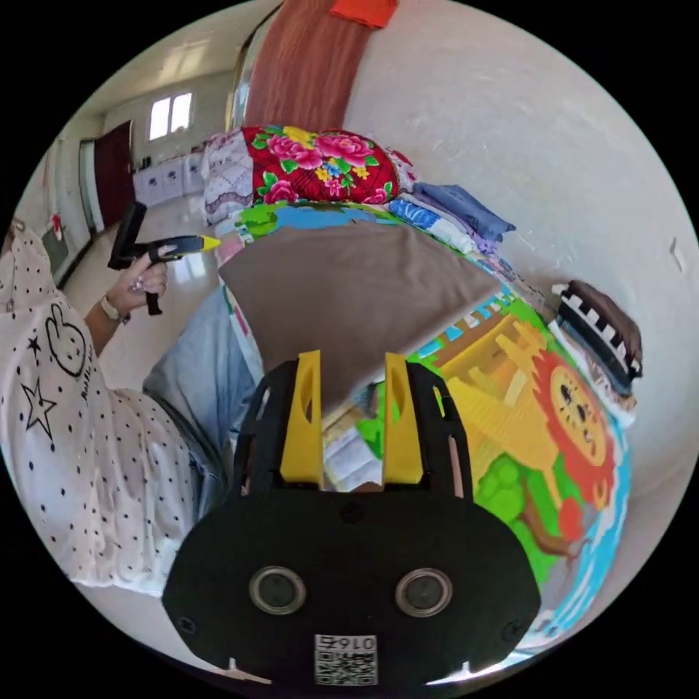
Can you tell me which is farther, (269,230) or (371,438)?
(269,230)

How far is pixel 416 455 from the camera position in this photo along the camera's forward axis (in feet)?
0.211

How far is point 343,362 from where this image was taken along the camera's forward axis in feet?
0.754

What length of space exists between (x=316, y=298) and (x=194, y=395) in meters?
0.305

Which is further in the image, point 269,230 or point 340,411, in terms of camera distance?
point 269,230

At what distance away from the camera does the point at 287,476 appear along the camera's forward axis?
0.058m

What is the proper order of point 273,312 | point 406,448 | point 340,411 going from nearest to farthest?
1. point 406,448
2. point 340,411
3. point 273,312

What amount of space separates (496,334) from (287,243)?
1.478ft

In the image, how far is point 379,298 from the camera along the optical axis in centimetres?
31.4

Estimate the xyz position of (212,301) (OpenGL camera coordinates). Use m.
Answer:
(-0.312, 0.119, -0.387)

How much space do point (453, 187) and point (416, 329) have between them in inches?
33.33

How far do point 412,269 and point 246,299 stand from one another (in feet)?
1.072

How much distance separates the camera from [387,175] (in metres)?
0.692

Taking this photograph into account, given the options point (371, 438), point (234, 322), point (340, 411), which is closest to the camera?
point (371, 438)

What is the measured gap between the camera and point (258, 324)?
0.870 feet

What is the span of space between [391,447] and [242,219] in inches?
25.65

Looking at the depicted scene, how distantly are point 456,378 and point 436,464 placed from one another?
21.9 centimetres

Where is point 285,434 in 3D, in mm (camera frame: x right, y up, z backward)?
(-25, -29, -71)

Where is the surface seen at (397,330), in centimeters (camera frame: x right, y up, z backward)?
(6.2, 3.4, -27.4)

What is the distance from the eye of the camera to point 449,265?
0.466 meters

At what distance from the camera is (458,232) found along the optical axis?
57.0 cm

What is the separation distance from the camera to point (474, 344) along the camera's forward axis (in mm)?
301
